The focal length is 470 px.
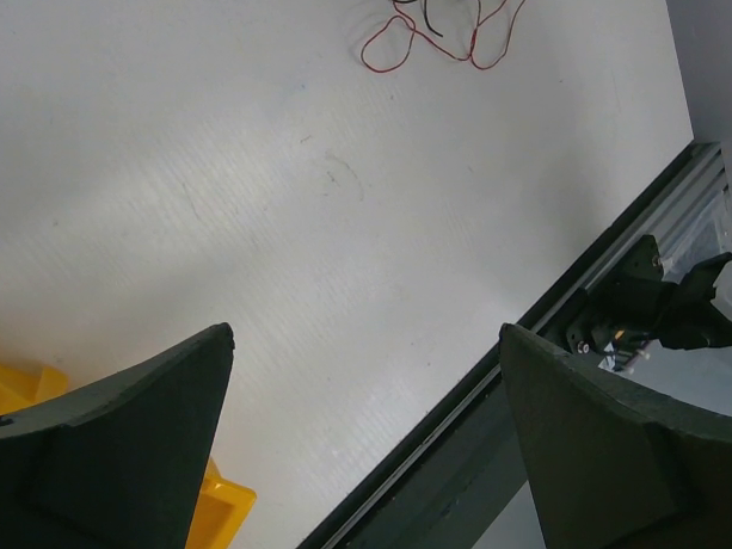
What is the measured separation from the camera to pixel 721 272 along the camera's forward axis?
0.445 metres

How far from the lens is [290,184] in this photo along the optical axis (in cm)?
34.3

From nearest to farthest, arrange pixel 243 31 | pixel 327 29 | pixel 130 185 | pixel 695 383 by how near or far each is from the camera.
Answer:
pixel 130 185, pixel 243 31, pixel 327 29, pixel 695 383

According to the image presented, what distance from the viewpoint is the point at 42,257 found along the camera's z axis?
0.270 meters

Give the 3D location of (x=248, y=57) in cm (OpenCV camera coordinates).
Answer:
(-7.9, -14.6, 31.7)

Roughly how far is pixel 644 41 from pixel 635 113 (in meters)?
0.083

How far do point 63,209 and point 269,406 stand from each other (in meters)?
0.191

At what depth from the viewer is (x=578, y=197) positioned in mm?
514

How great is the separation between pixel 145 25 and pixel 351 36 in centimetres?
14.4

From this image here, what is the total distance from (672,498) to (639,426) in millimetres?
11

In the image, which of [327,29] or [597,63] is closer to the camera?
[327,29]

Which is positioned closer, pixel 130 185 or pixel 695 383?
pixel 130 185

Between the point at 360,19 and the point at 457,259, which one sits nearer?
the point at 360,19

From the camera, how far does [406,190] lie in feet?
1.299

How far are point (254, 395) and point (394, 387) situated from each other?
0.416ft

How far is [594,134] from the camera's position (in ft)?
1.692

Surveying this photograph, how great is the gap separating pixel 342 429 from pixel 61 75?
0.312m

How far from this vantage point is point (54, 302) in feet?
0.905

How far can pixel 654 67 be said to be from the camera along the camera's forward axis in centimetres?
56.1

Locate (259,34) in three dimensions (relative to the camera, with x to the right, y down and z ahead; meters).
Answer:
(-0.072, -0.163, 0.318)

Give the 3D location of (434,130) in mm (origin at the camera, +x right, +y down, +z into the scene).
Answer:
(59, -123, 403)

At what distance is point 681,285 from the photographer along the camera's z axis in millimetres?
486

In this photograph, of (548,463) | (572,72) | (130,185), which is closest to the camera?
(548,463)
